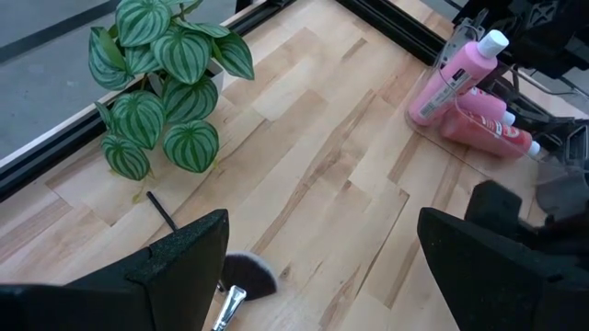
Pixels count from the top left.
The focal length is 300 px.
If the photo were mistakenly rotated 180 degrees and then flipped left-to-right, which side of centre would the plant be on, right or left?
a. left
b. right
a

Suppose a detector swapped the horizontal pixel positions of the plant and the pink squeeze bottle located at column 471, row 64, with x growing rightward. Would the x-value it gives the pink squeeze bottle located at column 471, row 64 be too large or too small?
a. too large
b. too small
b

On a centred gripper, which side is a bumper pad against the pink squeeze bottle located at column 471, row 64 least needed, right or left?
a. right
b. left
b

